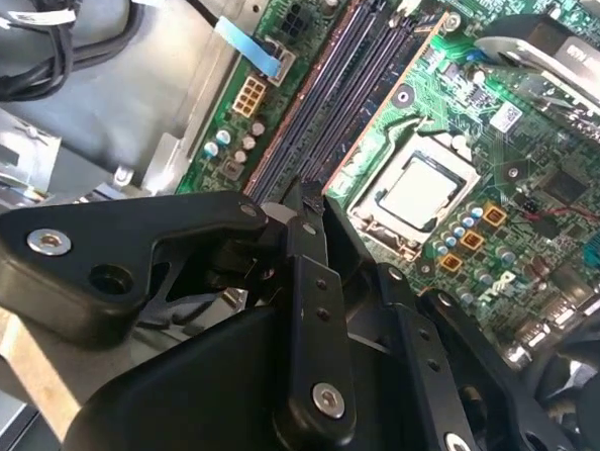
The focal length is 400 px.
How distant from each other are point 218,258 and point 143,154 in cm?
16.9

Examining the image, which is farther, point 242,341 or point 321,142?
point 321,142

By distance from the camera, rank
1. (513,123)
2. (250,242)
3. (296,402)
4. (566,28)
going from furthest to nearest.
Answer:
(513,123) → (566,28) → (250,242) → (296,402)

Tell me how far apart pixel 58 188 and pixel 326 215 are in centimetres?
14.8

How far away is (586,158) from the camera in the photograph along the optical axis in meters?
0.214

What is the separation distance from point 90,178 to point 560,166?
26.4 centimetres

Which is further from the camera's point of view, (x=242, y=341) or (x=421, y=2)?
(x=421, y=2)

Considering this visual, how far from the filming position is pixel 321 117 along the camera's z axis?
0.206m

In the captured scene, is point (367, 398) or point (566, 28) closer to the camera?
point (367, 398)

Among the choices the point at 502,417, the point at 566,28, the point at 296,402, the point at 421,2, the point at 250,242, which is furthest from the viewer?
the point at 421,2

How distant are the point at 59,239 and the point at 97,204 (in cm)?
1.4

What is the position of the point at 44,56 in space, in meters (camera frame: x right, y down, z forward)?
(-0.145, -0.096, 0.225)

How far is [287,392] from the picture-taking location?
0.203 feet

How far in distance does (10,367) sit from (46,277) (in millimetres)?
21

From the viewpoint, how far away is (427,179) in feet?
0.723

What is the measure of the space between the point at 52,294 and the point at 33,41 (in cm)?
22.6

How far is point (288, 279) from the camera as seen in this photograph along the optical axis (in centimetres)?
9.6

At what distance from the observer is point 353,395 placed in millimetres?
67

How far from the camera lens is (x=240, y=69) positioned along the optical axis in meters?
0.207

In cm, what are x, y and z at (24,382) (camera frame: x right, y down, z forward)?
(-4.5, 2.6, 6.4)

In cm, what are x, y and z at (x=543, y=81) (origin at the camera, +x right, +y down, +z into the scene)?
(8.6, -5.1, 13.9)

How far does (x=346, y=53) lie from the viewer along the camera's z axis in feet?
0.620

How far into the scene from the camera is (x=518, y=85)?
171 mm
